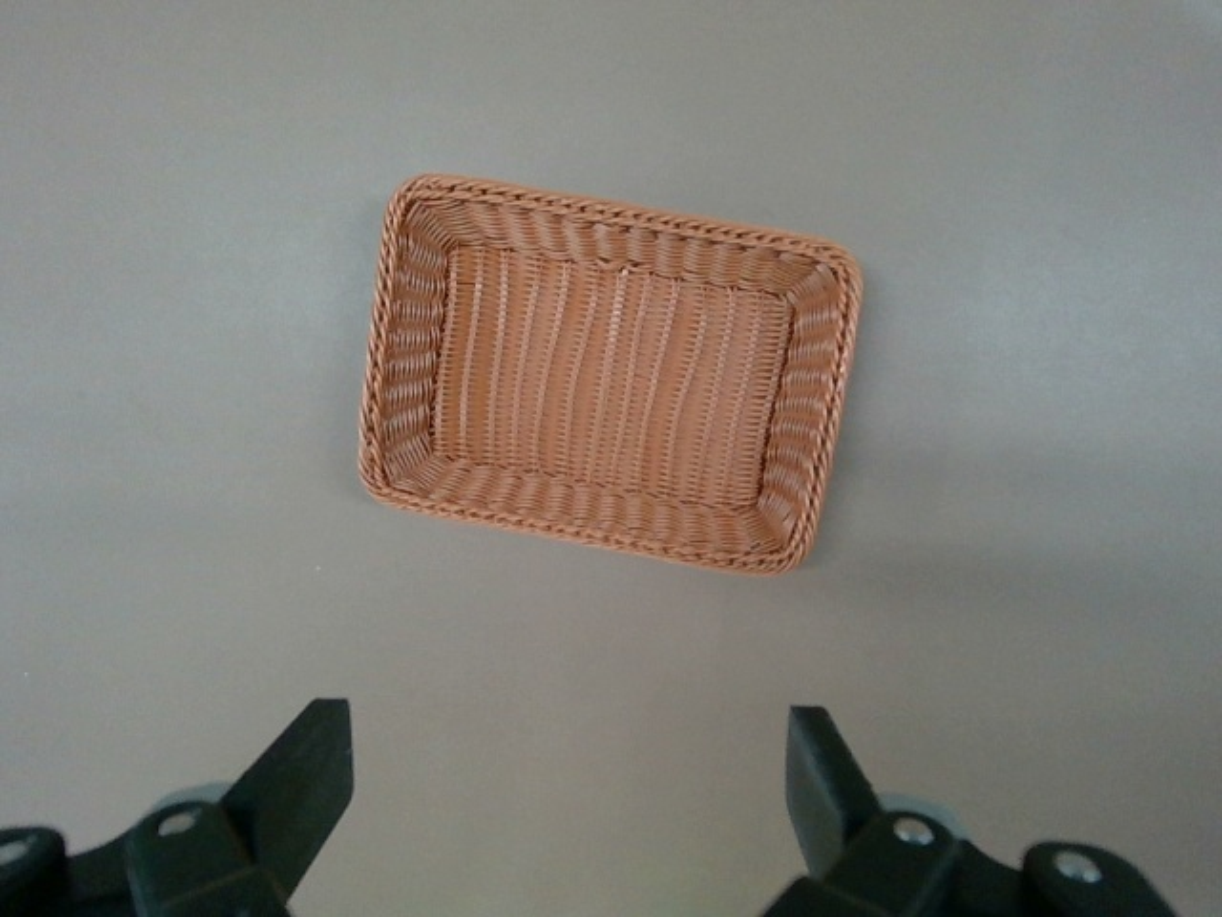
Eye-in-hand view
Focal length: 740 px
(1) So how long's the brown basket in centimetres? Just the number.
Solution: 34.4
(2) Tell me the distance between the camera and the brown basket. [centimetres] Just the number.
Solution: 59.1
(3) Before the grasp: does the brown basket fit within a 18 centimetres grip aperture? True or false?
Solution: False
